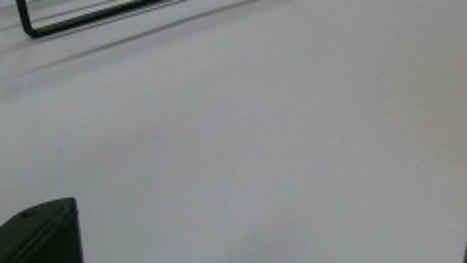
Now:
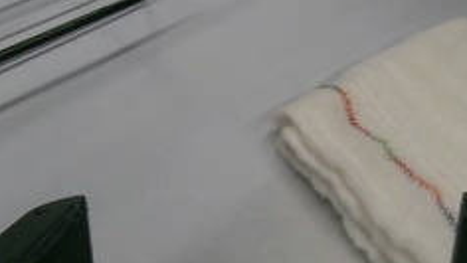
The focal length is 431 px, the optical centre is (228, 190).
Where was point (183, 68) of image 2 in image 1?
[310, 8]
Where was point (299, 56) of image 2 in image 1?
[387, 9]
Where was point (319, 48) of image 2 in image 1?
[399, 6]
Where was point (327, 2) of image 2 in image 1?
out of view
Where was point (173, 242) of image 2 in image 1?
[329, 92]
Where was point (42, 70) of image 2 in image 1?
out of view
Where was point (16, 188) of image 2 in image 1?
[223, 55]
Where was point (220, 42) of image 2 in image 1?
out of view
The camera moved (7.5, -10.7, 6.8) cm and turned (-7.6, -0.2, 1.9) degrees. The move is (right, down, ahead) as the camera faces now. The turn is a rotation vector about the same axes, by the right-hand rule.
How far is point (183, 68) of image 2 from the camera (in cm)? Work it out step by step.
In image 1: (310, 8)
Lens distortion: small
With the camera's turn undone = (310, 8) rotated by (7.6, 0.2, -1.9) degrees = (310, -67)
Disparity in y = -67 - 68 = -135 px
Pixels from centre = -67 - 190 = -257 px
Depth = (focal length × move down - pixels from centre × move ahead) / disparity = (431 × (-10.7) - (-257) × 6.8) / (-135) = (-4611.7 - (-1747.6)) / (-135) = -2864.1 / (-135) = 21.2 cm
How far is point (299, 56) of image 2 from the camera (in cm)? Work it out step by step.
In image 1: (387, 9)
Lens distortion: small
With the camera's turn undone = (387, 9) rotated by (7.6, 0.2, -1.9) degrees = (392, -69)
Disparity in y = -69 - 56 = -125 px
Pixels from centre = -69 - 190 = -259 px
Depth = (focal length × move down - pixels from centre × move ahead) / disparity = (431 × (-10.7) - (-259) × 6.8) / (-125) = (-4611.7 - (-1761.2)) / (-125) = -2850.5 / (-125) = 22.8 cm
